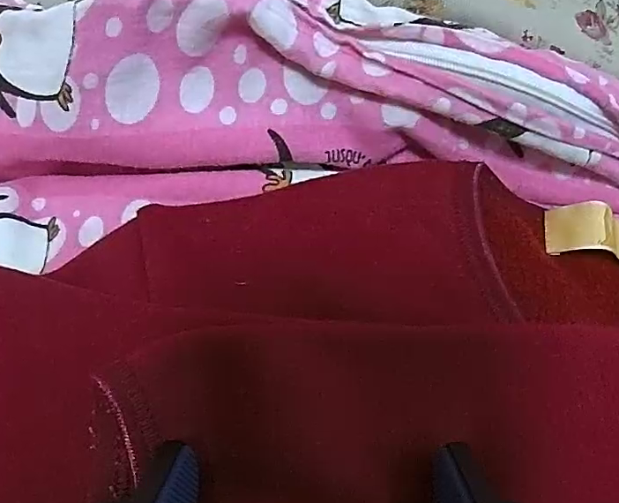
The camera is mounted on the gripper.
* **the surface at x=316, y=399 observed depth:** 121 mm
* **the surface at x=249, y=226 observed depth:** 169 mm
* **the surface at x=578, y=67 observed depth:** 175 mm
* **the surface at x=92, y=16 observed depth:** 156 mm
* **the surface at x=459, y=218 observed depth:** 174 mm
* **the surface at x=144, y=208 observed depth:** 175 mm
